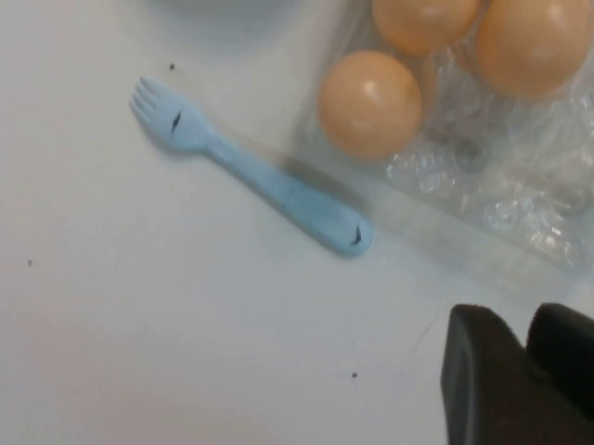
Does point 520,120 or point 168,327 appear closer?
point 520,120

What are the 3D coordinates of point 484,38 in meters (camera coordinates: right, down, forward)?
(0.073, -0.075, 0.224)

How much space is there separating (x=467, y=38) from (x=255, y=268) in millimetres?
161

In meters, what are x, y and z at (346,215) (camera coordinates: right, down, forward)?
(0.024, -0.006, 0.289)

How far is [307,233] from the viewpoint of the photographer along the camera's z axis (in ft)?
1.00

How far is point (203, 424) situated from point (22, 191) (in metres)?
0.19

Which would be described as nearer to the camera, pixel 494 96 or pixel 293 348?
pixel 494 96

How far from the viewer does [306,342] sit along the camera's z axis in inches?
12.40

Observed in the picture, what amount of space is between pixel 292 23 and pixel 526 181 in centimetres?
14.0

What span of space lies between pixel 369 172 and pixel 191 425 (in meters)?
0.19

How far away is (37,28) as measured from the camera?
1.145 ft

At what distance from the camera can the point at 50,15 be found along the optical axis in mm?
344

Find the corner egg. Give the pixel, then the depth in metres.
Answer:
[370, 104], 0.231 metres

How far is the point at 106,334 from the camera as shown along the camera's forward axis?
36.3cm

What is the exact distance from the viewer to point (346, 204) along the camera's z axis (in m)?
0.29

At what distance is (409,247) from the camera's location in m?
0.29

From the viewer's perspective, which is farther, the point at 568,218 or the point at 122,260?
the point at 122,260

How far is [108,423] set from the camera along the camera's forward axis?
1.222 ft
